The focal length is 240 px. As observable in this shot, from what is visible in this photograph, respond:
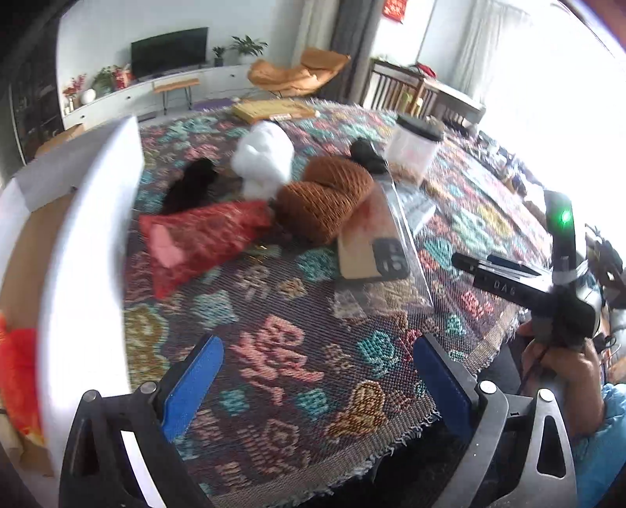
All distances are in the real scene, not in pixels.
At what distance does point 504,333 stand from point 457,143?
101.8 centimetres

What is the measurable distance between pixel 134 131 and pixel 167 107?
8.148 ft

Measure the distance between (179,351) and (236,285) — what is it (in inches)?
3.35

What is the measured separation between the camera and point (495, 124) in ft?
6.525

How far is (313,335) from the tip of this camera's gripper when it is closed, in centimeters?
8.2

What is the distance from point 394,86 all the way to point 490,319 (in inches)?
97.70

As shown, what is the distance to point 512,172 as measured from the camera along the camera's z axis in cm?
73.8

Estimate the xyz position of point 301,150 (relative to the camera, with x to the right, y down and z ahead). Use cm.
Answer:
(-2.7, -21.9, 40.7)

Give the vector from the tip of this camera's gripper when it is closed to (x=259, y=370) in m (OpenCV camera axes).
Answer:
(-0.046, 0.048, 0.051)

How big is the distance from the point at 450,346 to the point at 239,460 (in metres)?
0.228

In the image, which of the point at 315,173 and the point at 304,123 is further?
the point at 304,123

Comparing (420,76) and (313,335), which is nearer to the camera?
(313,335)

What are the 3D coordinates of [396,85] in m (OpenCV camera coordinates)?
(0.789, -1.801, 1.769)

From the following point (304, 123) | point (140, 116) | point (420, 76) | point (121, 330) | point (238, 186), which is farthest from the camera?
point (140, 116)

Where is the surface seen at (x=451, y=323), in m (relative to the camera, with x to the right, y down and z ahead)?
(0.154, 0.063, 0.239)

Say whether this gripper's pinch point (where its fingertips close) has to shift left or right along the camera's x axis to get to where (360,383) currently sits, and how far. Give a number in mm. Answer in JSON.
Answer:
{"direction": "right", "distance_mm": 38}

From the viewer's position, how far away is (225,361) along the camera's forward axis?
0.590 feet

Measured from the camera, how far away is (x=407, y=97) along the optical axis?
1.718 m

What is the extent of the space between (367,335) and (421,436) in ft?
0.372

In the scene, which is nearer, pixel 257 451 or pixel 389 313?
pixel 257 451

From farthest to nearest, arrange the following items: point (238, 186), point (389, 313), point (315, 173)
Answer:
point (238, 186), point (315, 173), point (389, 313)

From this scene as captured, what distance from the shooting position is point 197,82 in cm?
161.1

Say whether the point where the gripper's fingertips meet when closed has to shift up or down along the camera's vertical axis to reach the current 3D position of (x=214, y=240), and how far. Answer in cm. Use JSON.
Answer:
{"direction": "up", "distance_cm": 6.0}

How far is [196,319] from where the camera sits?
0.642 ft

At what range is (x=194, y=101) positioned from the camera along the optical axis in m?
1.895

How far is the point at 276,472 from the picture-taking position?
132 millimetres

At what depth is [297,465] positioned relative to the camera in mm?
138
